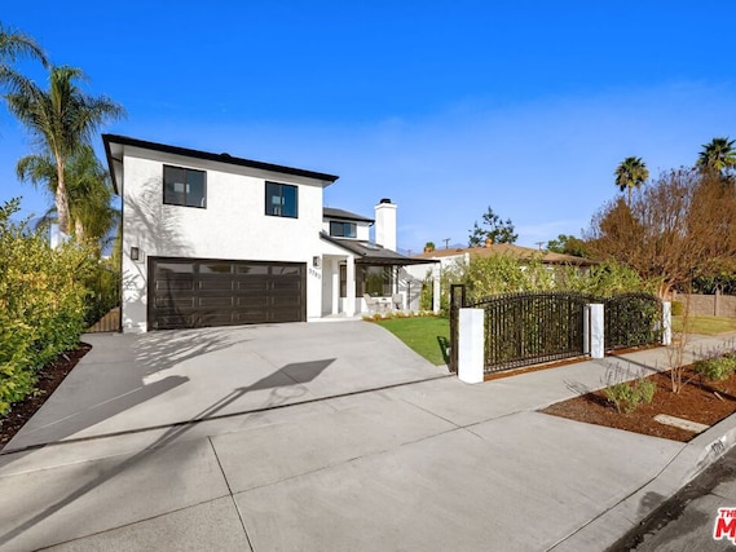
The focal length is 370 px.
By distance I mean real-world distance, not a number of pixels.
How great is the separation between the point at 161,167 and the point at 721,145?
33.6m

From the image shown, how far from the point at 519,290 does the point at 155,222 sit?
11156 mm

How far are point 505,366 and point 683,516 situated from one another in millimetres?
4551

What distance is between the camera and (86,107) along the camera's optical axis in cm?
1353

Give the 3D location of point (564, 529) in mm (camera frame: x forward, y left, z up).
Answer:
(2735, -1438, -1857)

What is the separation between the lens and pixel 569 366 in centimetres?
803

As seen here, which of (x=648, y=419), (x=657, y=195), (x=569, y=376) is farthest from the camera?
(x=657, y=195)

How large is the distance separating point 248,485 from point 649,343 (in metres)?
12.0

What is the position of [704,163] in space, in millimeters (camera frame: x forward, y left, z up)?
(25599, -22893, 7668)

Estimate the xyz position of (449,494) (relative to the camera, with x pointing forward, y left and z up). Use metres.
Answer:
(3.12, -0.68, -1.84)

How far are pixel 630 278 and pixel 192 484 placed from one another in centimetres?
1284

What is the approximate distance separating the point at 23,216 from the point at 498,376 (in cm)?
907

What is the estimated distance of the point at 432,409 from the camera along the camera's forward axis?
5234 mm

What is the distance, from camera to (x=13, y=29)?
35.0ft

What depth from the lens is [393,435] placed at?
432 centimetres

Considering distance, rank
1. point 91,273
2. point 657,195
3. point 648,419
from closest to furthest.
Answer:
point 648,419 → point 91,273 → point 657,195

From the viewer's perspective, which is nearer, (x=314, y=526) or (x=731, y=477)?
(x=314, y=526)

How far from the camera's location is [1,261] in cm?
447

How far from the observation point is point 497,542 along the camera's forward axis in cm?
257

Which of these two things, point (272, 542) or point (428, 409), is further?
point (428, 409)

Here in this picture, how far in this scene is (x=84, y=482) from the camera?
10.4ft

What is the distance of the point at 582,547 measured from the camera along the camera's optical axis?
2.58 m
